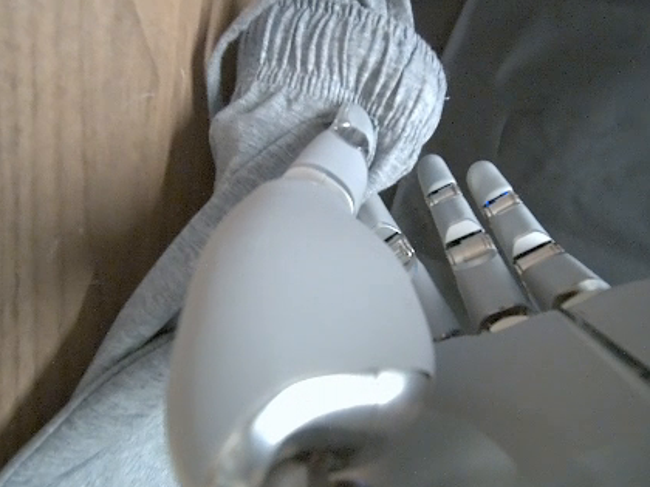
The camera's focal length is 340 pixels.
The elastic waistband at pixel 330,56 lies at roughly 13.1 cm from the camera.
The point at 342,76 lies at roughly 13.0 cm from the camera.
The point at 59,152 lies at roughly 11.9 cm from the camera.
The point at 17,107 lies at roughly 10.6 cm from the camera.
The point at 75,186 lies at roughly 12.6 cm from the camera.
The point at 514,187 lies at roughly 37.9 cm from the camera.
